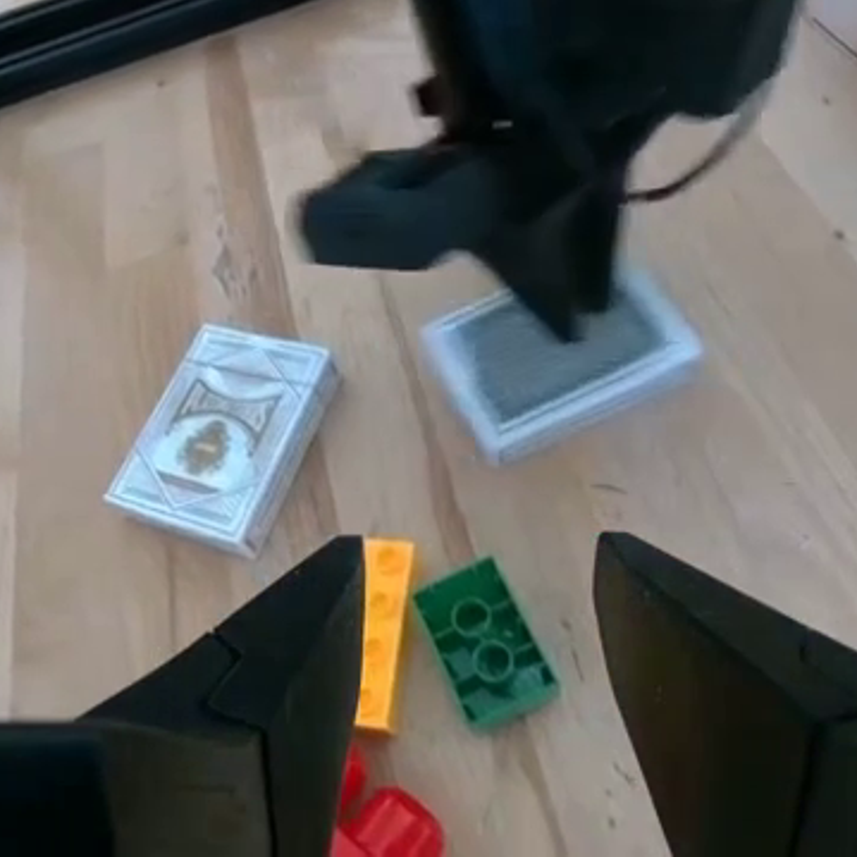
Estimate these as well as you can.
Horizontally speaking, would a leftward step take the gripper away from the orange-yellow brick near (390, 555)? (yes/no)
no

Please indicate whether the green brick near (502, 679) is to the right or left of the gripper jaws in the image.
right

